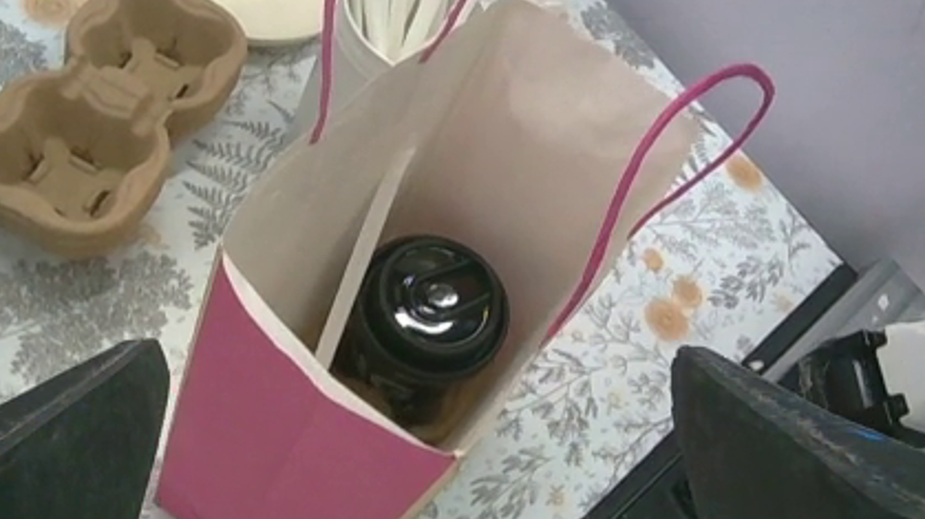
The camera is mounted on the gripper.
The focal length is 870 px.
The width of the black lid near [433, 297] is 3.2 inches.
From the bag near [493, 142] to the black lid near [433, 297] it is 3.5 inches.
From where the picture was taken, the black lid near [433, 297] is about 18.7 inches away.
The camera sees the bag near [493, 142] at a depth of 18.2 inches.
